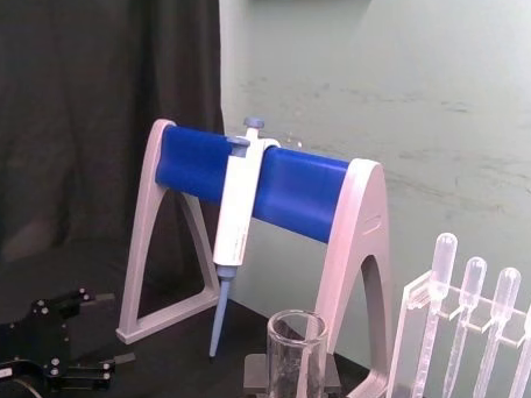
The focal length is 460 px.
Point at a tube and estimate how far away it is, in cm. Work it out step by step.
Pixel: (297, 332)
Edge pixels: (269, 385), (324, 386)
Size in the image = sqrt((324 - 269)^2 + (386 - 385)^2) = 55 px
Actual size: about 1.7 cm
Depth = focal length * actual size / size in the image = 460 * 1.7 / 55 = 14.2 cm
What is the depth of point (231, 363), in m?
0.557
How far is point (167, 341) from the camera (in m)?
0.592
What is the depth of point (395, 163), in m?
0.760
